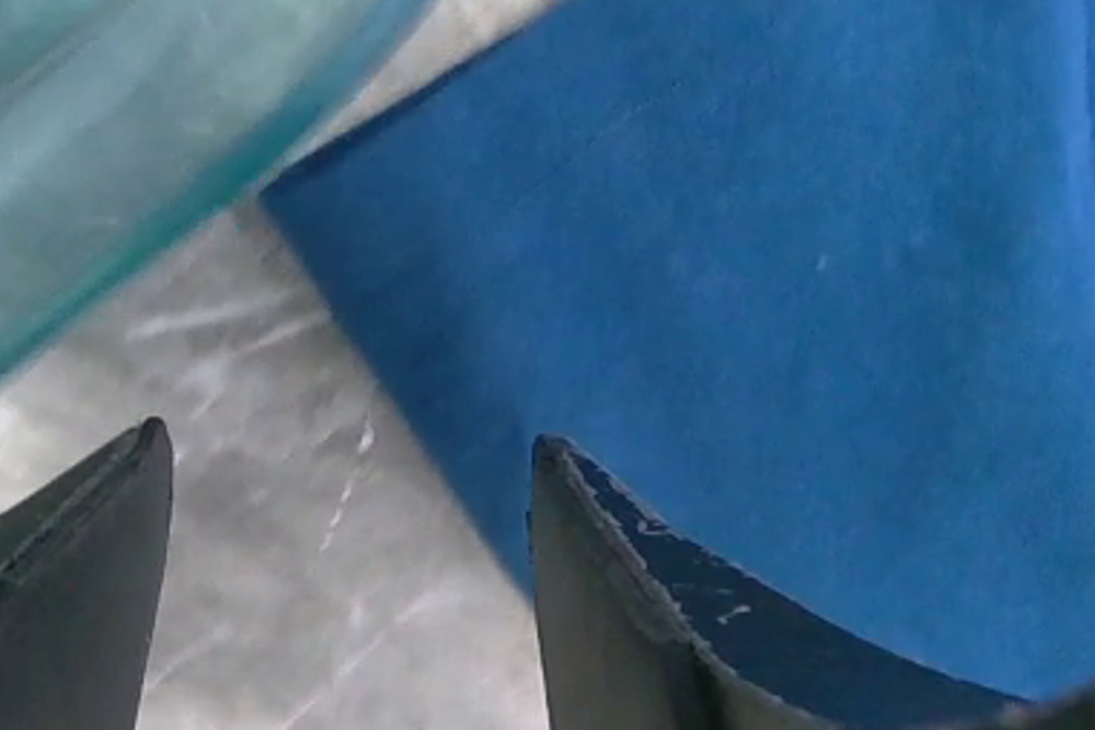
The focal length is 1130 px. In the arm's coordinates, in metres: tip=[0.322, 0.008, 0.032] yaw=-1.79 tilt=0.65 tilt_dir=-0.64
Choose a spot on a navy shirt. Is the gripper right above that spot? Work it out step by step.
Navy shirt: at (857, 260)
Spot straight below the gripper: (312, 401)
Error right in the image: about 0.089 m
Error up in the image: about 0.019 m
Image right, in the arm's axes = (cos(yaw), sin(yaw)) = (cos(-1.79), sin(-1.79)) = (-0.217, -0.976)
Image up, in the arm's axes = (-sin(yaw), cos(yaw)) = (0.976, -0.217)
Move = error right * image right + error up * image up = 0.089 * (-0.217, -0.976) + 0.019 * (0.976, -0.217) = (-0.001, -0.091) m
New position = tip + move = (0.322, 0.008) + (-0.001, -0.091) = (0.321, -0.083) m
Length of the move = sqrt((-0.001)^2 + (-0.091)^2) = 0.091 m
Lined up (within 0.02 m)? 0.091 >= 0.02, so no
